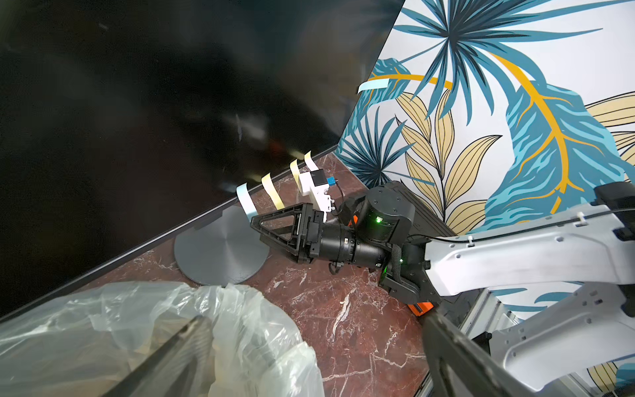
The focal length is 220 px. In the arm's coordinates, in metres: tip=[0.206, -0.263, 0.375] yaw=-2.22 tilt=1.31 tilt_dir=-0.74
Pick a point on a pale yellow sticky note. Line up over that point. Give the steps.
Pale yellow sticky note: at (268, 184)
Where the gripper would land: (272, 377)
Error right in the image ~ -0.034 m
Error up in the image ~ 0.283 m
Image right, in the arm's axes = (cos(yaw), sin(yaw)) = (cos(-2.22), sin(-2.22)) = (-0.605, -0.797)
Image up, in the arm's axes = (-sin(yaw), cos(yaw)) = (0.797, -0.605)
Move = error right * image right + error up * image up = -0.034 * (-0.605, -0.797) + 0.283 * (0.797, -0.605) = (0.246, -0.144) m
Target = tip + move = (0.206, -0.263) + (0.246, -0.144) = (0.452, -0.407) m
Length of the move = sqrt(0.246**2 + (-0.144)**2) = 0.285 m
Lined up already (within 0.02 m)? 0.285 >= 0.02, so no
